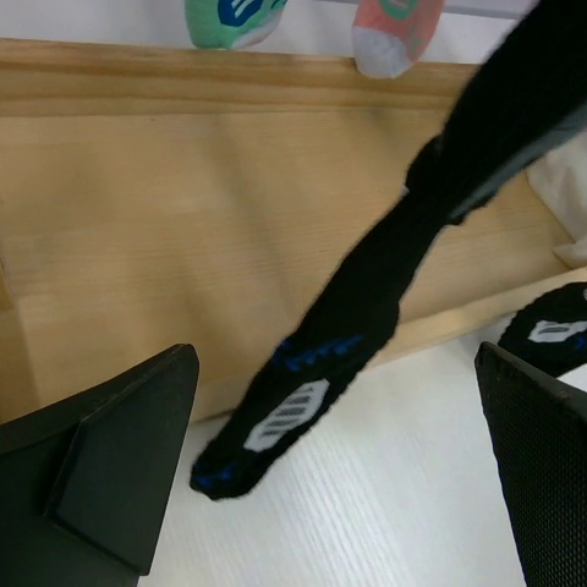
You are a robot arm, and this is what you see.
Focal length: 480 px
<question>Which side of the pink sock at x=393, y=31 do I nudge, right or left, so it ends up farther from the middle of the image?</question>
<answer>left</answer>
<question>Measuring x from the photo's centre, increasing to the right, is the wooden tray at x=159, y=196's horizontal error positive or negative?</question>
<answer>negative</answer>
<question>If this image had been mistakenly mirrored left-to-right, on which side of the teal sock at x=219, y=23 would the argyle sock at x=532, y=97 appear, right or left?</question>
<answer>left</answer>
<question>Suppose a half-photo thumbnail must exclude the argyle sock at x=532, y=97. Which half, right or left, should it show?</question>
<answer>left</answer>
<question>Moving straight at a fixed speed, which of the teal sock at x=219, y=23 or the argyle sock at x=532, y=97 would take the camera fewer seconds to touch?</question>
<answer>the argyle sock</answer>
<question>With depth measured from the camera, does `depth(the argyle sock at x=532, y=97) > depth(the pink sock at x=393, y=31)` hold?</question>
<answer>no</answer>
